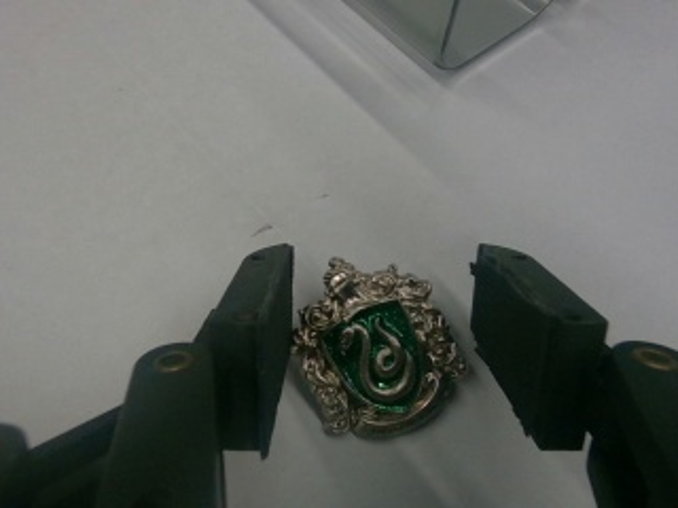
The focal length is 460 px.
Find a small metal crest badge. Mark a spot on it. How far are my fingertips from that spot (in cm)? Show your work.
Where the fingertips would meet: pixel (378, 288), depth ~ 11.2 cm
Small metal crest badge: pixel (382, 358), depth ~ 9.1 cm
Forward = object depth - fingertip depth = 9.1 - 11.2 = -2.1 cm
Right of the fingertips ~ -0.1 cm
Down from the fingertips ~ 1.2 cm
Distance = sqrt(forward**2 + right**2 + down**2) = sqrt((-2.1)**2 + (-0.1)**2 + 1.2**2) = 2.4 cm
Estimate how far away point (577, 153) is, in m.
0.133
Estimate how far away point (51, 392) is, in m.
0.104
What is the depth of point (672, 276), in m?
0.118
